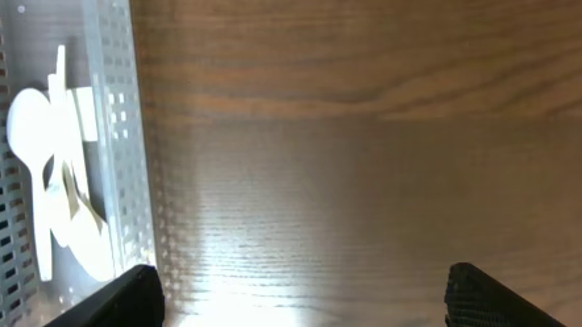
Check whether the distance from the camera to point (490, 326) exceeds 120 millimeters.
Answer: No
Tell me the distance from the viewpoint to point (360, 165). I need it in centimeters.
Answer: About 36.7 centimeters
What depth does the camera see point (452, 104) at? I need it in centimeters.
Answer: About 35.6 centimeters
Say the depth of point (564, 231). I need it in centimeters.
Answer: About 37.3 centimeters
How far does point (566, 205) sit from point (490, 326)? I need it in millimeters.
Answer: About 358 millimeters
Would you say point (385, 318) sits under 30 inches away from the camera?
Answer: Yes
